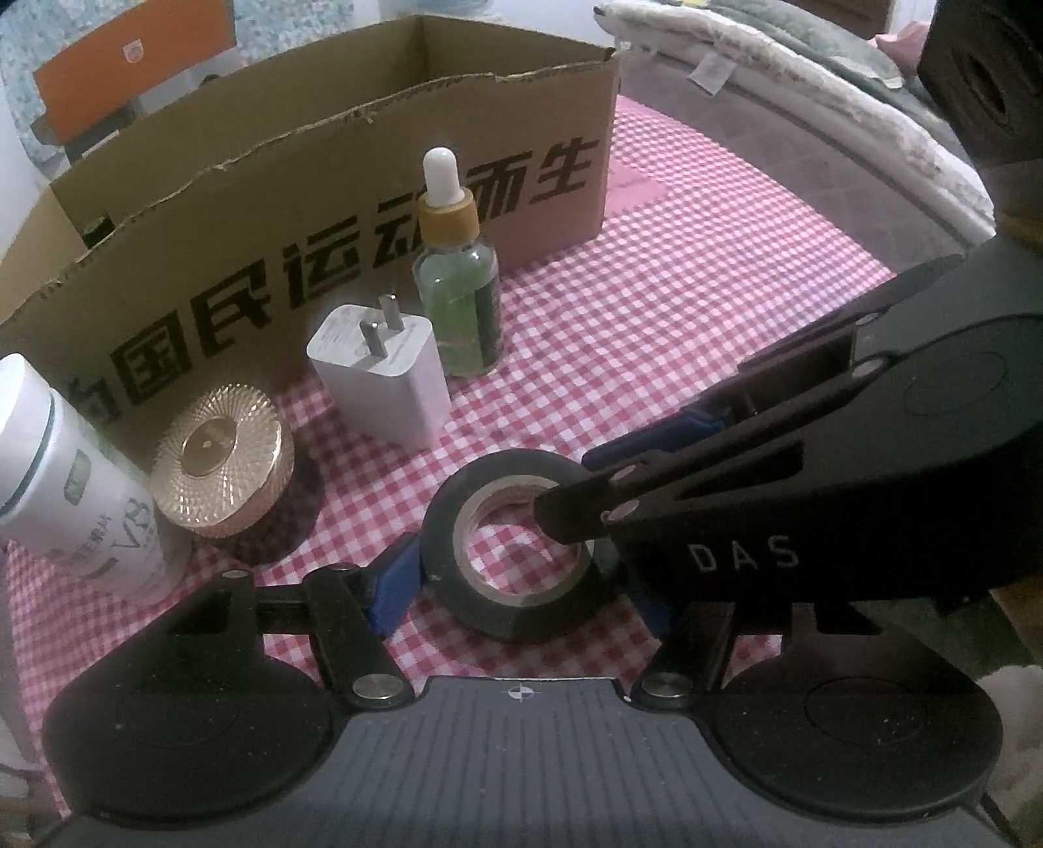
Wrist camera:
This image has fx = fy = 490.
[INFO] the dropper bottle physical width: 2.9 cm
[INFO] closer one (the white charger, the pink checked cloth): the white charger
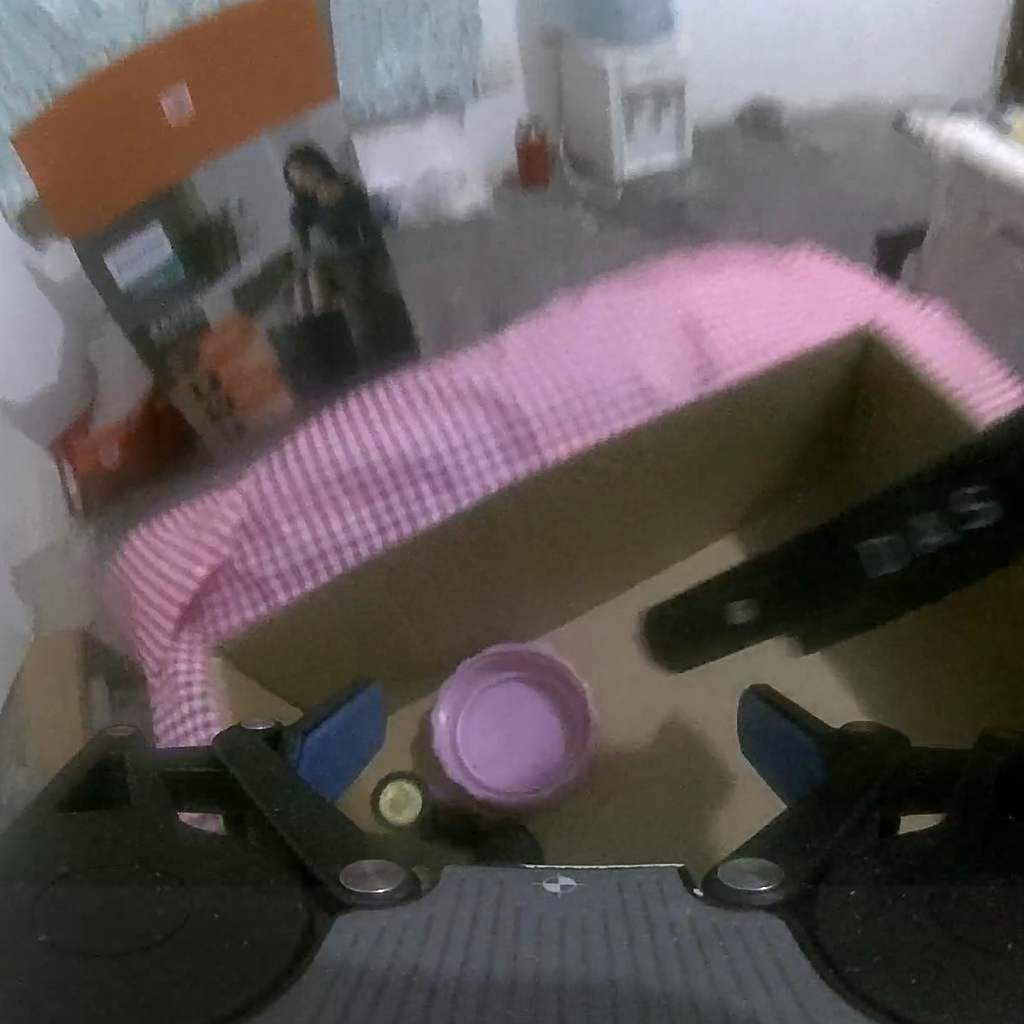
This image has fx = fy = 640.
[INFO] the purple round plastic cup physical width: 6.9 cm
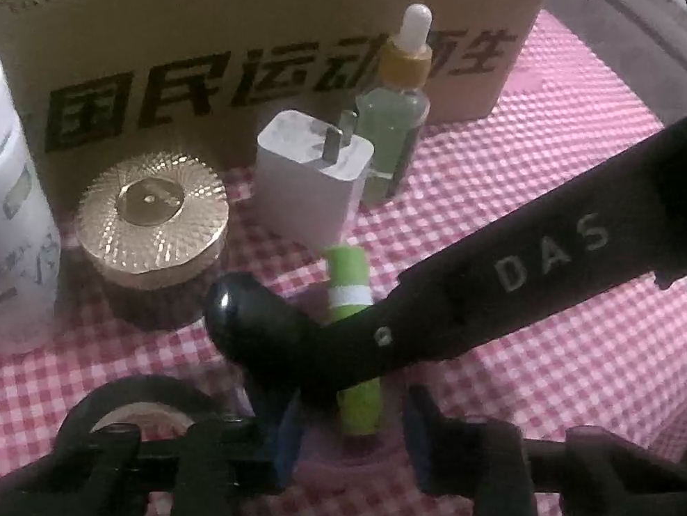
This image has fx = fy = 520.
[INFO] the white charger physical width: 4.3 cm
